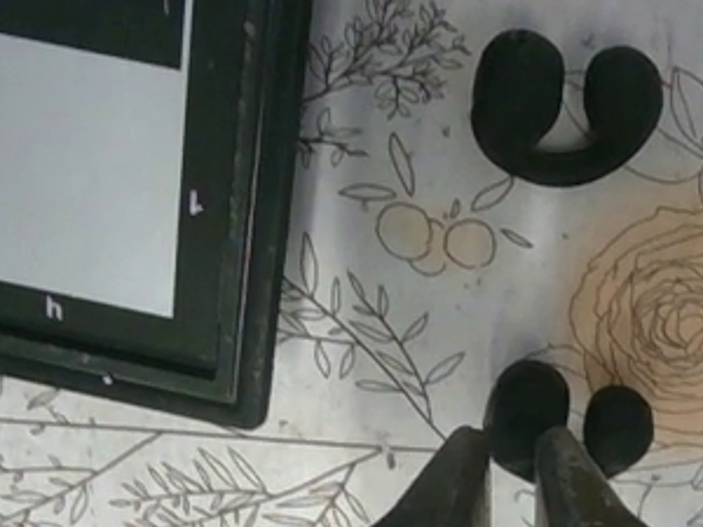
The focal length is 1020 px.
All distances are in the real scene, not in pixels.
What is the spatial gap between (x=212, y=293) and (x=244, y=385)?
0.56 inches

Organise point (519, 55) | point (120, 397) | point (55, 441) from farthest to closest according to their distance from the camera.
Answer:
point (55, 441) → point (120, 397) → point (519, 55)

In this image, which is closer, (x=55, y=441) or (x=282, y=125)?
(x=282, y=125)

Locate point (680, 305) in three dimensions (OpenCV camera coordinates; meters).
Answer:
(0.052, 0.007, 0.154)

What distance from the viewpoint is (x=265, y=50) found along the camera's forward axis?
0.438 ft

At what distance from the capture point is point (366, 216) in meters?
0.163

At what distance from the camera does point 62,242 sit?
0.506 feet

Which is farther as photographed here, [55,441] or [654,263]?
[55,441]

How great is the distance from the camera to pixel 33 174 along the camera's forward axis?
0.152 metres

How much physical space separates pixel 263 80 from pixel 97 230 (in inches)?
1.40

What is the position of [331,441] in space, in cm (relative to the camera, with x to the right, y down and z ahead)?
(-0.3, 3.1, 17.8)

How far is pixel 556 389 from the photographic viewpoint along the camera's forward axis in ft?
0.517

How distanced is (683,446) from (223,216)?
82 millimetres

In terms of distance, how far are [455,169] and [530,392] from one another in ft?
0.121

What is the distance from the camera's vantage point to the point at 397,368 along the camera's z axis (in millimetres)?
170

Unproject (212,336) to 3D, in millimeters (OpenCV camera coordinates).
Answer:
(-20, 11, 153)

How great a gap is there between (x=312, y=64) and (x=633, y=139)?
50 millimetres

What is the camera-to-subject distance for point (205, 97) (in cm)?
14.2

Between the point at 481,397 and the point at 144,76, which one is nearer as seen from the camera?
the point at 144,76

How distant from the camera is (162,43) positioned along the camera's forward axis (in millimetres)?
141

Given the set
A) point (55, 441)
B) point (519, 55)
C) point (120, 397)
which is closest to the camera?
point (519, 55)

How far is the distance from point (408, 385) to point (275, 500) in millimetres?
35

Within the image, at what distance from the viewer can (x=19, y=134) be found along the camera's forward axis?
15.1 cm
